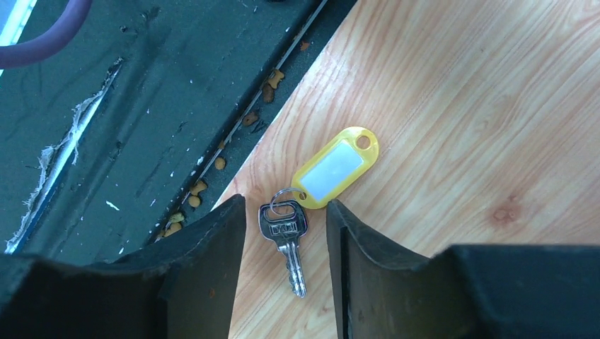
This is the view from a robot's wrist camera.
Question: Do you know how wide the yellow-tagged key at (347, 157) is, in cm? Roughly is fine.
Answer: 2 cm

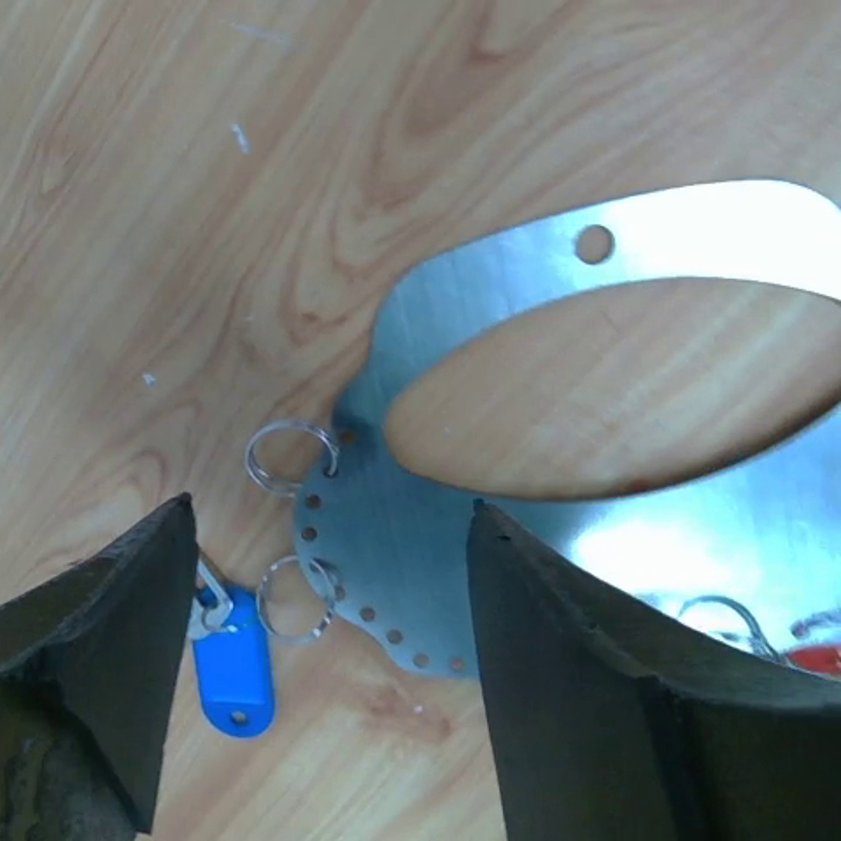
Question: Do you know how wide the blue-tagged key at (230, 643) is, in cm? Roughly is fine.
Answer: 2 cm

